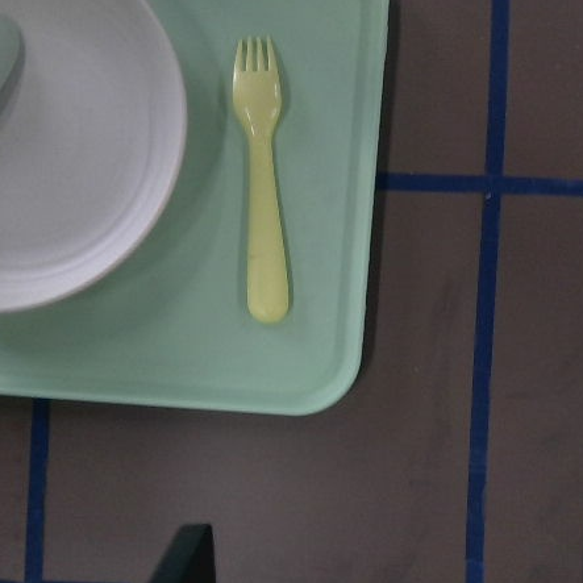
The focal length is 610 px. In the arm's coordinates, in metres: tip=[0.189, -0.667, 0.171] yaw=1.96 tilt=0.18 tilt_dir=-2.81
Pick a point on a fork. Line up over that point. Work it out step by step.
Fork: at (263, 180)
Where the gripper would land: (372, 443)
Error right in the picture ≈ -0.056 m
Error up in the picture ≈ 0.144 m
Picture right, in the arm's axes = (cos(yaw), sin(yaw)) = (cos(1.96), sin(1.96)) = (-0.379, 0.925)
Picture up, in the arm's axes = (-sin(yaw), cos(yaw)) = (-0.925, -0.379)
Move = error right · picture right + error up · picture up = -0.056 · (-0.379, 0.925) + 0.144 · (-0.925, -0.379) = (-0.112, -0.106) m
Target = tip + move = (0.189, -0.667) + (-0.112, -0.106) = (0.077, -0.773) m
Distance to move = √((-0.112)² + (-0.106)²) = 0.154 m
Already lined up (within 0.02 m)? 0.154 ≥ 0.02, so no
